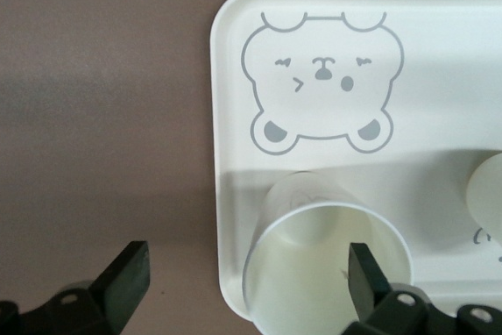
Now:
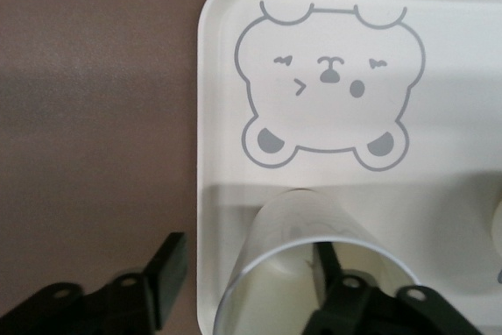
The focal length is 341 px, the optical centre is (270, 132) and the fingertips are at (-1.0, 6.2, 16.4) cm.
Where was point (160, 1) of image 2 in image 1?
[175, 16]
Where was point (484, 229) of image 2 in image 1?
[460, 197]
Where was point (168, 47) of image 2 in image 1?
[183, 55]
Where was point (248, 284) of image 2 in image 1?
[264, 254]
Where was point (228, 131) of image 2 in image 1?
[238, 125]
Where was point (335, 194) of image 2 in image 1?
[333, 174]
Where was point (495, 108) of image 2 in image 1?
[465, 94]
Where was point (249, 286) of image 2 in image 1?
[265, 255]
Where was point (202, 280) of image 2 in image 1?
[223, 253]
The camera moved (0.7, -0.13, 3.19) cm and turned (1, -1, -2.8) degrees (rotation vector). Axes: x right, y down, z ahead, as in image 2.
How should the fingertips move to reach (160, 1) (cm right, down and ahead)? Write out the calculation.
In image 1: (175, 16)
Lens distortion: small
With the camera's turn undone = (175, 16) rotated by (-1, 1, 2.8) degrees = (187, 19)
Parallax in x = 187 - 160 = 27 px
Pixels from centre = 187 - 270 = -83 px
Depth = (focal length · move right - pixels from centre · move ahead) / parallax = (341 · 0.7 - (-83) · 3.19) / 27 = (238.7 - (-264.77)) / 27 = 503.47 / 27 = 18.6 cm
Right of the camera = (x - centre x) · depth / focal length = (160 - 270) · 18.6 / 341 = -6.0 cm
Down from the camera = (y - centre y) · depth / focal length = (1 - 132) · 18.6 / 341 = -7.1 cm
Offset = (right, down, depth) - fingertips = (-6.0, -7.1, 18.6) - (-1.0, 6.2, 16.4) = (-5.0, -13.3, 2.2) cm
Is that point where the fingertips would close? no
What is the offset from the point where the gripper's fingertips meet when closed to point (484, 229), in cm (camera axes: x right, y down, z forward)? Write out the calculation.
In image 1: (460, 197)
Lens distortion: small
With the camera's turn undone = (460, 197) rotated by (-1, 1, 2.8) degrees = (465, 213)
Parallax in x = 465 - 484 = -19 px
Pixels from centre = 465 - 270 = 195 px
Depth = (focal length · move right - pixels from centre · move ahead) / parallax = (341 · 0.7 - 195 · 3.19) / (-19) = (238.7 - 622.05) / (-19) = -383.35 / (-19) = 20.2 cm
Right of the camera ≈ 12.9 cm
Down from the camera ≈ 5.8 cm
Offset = (right, down, depth) - fingertips = (12.9, 5.8, 20.2) - (-1.0, 6.2, 16.4) = (13.9, -0.4, 3.8) cm
Is that point where the fingertips would close? no
